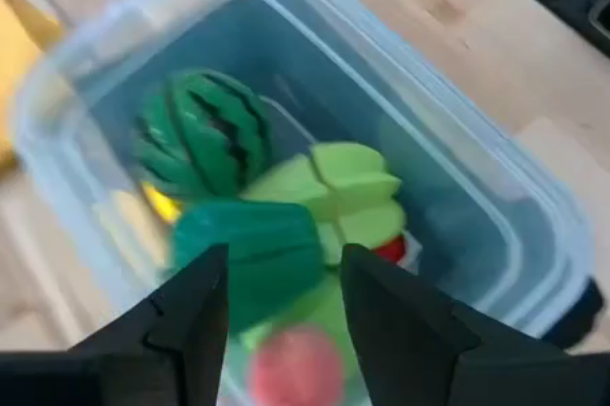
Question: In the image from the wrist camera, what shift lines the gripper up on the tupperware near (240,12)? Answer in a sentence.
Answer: 0.6 in left and 2.5 in up should do it.

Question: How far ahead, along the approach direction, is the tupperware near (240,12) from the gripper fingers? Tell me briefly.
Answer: 4.3 in forward.

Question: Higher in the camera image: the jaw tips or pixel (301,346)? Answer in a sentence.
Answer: In the camera image, the jaw tips appear higher than pixel (301,346).

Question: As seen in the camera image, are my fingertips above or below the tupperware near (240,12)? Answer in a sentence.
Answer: The fingertips appear below the tupperware near (240,12) in the camera image.

